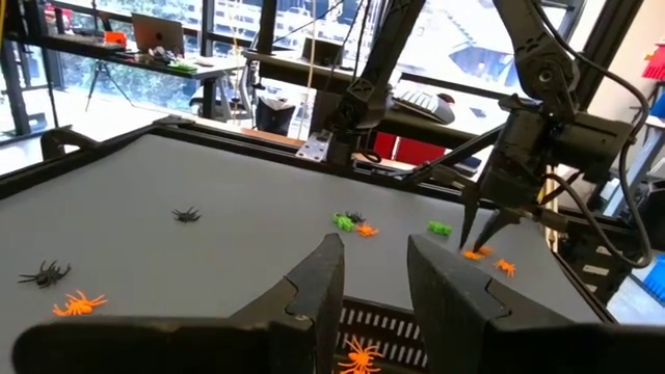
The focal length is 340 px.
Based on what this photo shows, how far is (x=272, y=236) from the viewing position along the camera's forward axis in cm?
42.5

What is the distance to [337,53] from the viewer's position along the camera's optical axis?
105.8 centimetres

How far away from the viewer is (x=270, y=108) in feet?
9.572

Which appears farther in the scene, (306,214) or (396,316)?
(306,214)

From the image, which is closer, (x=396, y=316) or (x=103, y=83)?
(x=396, y=316)

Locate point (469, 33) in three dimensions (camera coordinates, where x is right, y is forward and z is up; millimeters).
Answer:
(1219, 3052, 1430)

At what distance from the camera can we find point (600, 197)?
109.62 inches

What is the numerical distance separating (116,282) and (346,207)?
32.2 cm

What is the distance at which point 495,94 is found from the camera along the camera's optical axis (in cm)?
322.5

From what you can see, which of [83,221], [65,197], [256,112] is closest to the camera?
[83,221]

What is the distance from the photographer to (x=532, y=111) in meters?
0.407

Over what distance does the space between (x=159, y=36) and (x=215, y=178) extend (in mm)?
1887

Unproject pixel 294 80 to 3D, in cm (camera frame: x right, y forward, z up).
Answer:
(-12.5, 102.3, 33.4)

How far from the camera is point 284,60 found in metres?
1.004

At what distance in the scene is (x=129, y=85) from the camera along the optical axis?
3116 mm

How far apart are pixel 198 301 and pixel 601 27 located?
0.665 metres

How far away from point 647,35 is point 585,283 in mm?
2904

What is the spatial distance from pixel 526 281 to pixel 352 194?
0.940 feet

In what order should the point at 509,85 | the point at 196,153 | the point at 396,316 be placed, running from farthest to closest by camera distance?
the point at 509,85 > the point at 196,153 > the point at 396,316

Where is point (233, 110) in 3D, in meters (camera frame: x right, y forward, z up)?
(-0.758, 2.491, 0.591)

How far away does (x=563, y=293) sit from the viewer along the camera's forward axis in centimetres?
43.7

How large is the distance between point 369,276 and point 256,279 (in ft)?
0.424

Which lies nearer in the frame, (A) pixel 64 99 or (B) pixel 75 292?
(B) pixel 75 292
